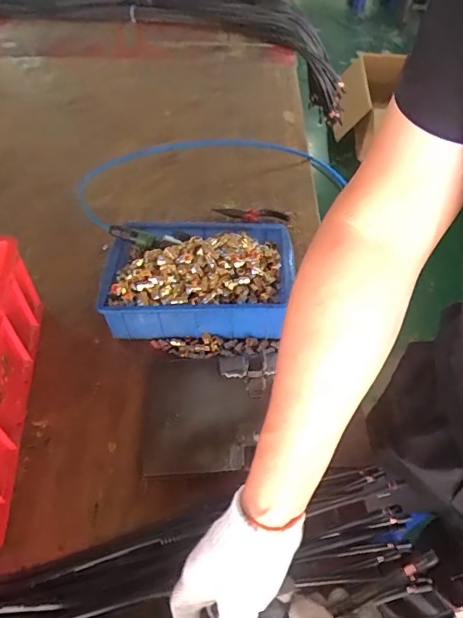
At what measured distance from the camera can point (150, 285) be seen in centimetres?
67.2

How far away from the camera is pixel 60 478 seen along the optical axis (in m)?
0.578

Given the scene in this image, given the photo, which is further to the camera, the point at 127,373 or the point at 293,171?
the point at 293,171

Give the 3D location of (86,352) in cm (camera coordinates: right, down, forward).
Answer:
(-23.5, 7.0, 71.9)

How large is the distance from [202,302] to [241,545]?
365mm

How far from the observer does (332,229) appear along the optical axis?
361 mm

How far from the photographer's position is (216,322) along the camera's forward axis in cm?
67.1

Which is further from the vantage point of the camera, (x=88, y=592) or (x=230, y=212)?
(x=230, y=212)

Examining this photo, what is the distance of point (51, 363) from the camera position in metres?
0.695

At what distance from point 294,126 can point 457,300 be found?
0.841m

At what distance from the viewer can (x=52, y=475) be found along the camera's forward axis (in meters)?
0.581

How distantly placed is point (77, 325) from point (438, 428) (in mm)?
562

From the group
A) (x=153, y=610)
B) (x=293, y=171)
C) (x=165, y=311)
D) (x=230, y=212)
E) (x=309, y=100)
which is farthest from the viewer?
(x=309, y=100)

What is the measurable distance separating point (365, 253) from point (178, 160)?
788 mm

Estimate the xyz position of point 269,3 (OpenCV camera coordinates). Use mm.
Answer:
(148, -1205, 1751)

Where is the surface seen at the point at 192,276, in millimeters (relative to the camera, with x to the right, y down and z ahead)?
(-59, -49, 666)

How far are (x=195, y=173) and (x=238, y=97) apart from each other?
45.6 centimetres

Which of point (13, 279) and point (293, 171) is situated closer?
point (13, 279)

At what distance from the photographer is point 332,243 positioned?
1.165 ft

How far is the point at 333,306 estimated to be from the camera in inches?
13.49

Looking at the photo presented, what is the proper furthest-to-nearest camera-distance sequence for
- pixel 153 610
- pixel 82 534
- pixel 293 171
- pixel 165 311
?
pixel 293 171, pixel 165 311, pixel 82 534, pixel 153 610

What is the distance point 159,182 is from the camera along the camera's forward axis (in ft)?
3.266

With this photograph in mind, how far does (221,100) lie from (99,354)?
3.068 feet
